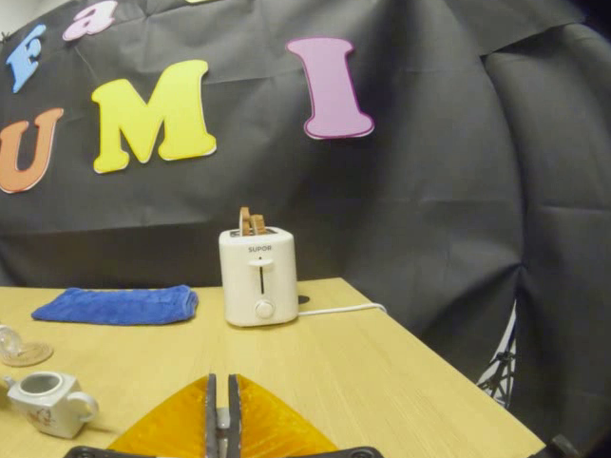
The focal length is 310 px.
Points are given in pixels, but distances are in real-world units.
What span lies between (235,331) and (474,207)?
2.006ft

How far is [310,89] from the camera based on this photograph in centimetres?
65.1

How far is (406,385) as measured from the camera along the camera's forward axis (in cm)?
28.3

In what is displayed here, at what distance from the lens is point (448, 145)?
2.137 feet

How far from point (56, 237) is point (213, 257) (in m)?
0.484

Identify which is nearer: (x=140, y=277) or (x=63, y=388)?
(x=63, y=388)

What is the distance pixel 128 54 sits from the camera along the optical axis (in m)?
0.662

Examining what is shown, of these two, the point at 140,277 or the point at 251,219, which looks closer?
the point at 251,219

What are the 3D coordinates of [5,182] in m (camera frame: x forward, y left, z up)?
(0.624, 0.977, 0.206)

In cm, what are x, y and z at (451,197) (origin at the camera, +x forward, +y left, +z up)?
(65.9, -35.4, 8.7)

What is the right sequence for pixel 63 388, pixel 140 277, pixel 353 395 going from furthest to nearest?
1. pixel 140 277
2. pixel 353 395
3. pixel 63 388

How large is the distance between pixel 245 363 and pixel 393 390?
0.639 ft

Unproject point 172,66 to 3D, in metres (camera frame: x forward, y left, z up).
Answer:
(0.671, 0.332, 0.524)

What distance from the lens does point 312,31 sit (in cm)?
65.8

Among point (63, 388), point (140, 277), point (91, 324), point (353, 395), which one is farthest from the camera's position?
point (140, 277)

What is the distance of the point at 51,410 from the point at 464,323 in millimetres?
800

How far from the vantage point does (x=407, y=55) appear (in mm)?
641

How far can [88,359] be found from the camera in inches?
12.14

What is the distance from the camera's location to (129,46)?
664 mm

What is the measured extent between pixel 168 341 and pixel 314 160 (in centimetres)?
52.4

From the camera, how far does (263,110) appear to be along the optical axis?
2.205ft

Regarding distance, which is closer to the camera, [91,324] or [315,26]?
[91,324]

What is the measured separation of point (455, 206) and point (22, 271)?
126.8 cm
